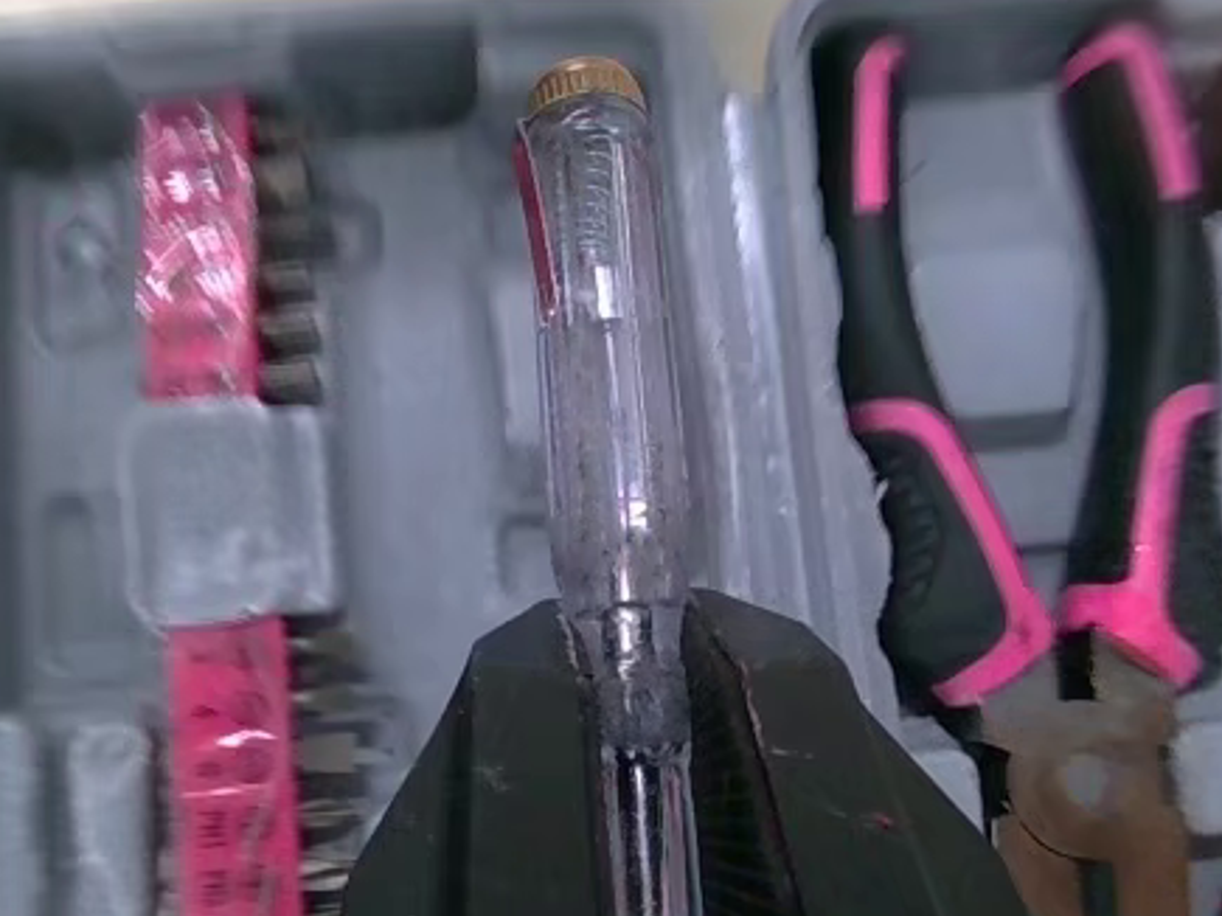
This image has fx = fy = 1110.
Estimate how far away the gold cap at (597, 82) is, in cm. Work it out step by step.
Physical size ≈ 1.2 cm
Edges: (533, 86), (637, 81)
Apparent size = √((637 - 533)² + (86 - 81)²) = 104 px
Depth = focal length × physical size / apparent size = 1110 × 1.2 / 104 = 12.8 cm
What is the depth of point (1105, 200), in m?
0.160
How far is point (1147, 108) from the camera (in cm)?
15.7
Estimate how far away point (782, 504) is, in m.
0.151
